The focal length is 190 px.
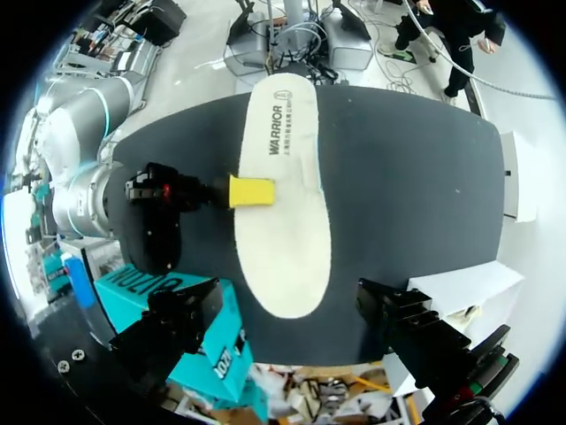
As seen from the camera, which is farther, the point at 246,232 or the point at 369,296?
the point at 246,232

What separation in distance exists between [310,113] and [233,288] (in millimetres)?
365

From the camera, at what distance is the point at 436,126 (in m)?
0.269

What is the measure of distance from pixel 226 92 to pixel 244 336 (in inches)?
51.98

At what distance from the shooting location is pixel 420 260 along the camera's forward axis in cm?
32.5

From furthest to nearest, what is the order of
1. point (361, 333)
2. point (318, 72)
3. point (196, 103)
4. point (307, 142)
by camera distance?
point (196, 103)
point (318, 72)
point (361, 333)
point (307, 142)

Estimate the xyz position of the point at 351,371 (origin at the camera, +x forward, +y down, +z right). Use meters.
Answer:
(1.269, 1.440, 0.569)

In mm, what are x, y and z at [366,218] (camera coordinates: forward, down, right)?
(323, -2, 137)

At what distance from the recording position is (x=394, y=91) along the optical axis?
0.882 ft

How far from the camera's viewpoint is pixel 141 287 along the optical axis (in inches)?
11.60

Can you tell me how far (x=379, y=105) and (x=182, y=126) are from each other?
412 millimetres

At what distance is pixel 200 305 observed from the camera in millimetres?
77

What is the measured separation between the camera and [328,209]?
32.7cm

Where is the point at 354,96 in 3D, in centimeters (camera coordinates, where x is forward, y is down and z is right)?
(28.3, -23.1, 11.8)

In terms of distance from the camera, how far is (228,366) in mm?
280

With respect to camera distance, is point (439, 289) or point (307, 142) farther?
point (439, 289)

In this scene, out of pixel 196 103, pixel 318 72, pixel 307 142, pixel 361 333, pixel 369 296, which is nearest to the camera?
pixel 369 296

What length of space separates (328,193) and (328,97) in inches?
7.19

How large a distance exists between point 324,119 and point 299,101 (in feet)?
0.554

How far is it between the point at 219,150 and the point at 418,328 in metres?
0.377

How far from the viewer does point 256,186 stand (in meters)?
0.147

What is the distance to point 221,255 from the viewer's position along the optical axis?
0.366 metres

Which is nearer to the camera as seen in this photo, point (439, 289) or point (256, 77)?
point (439, 289)
